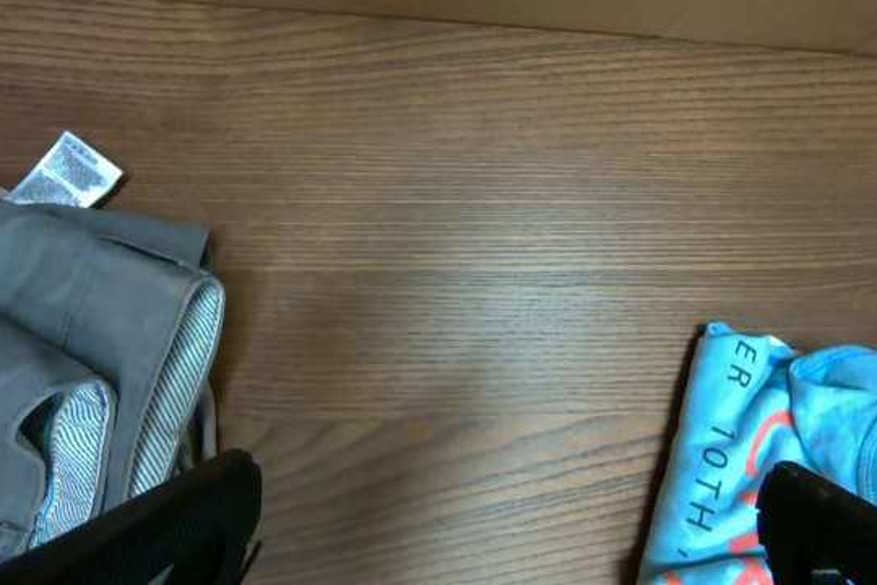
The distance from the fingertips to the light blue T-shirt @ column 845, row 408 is 277 mm.
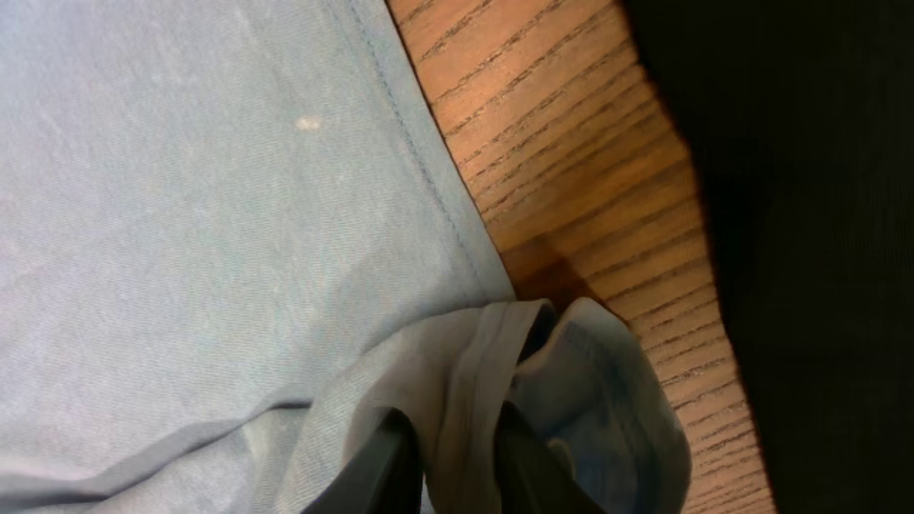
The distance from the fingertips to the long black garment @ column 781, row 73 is 107 mm.
